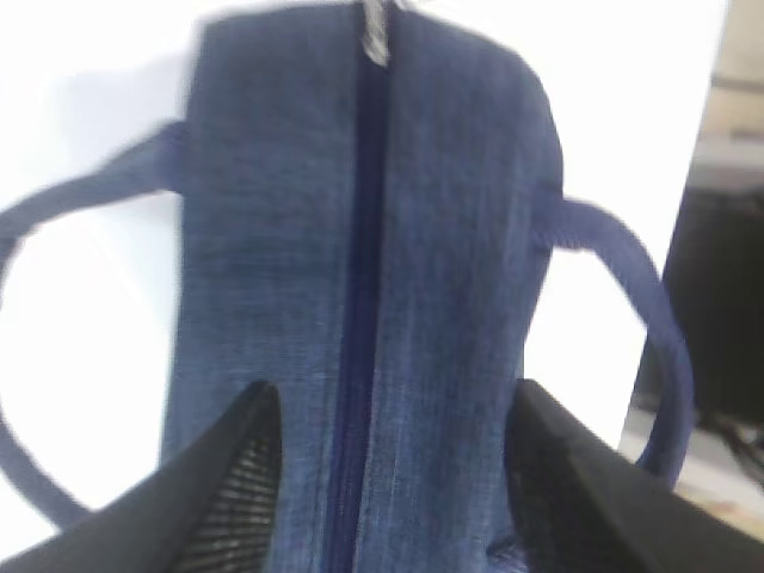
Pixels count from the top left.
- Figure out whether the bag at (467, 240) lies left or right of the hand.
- Right.
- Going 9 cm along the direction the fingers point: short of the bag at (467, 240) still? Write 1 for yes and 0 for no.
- 0
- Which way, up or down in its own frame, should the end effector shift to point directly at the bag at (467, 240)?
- Up.
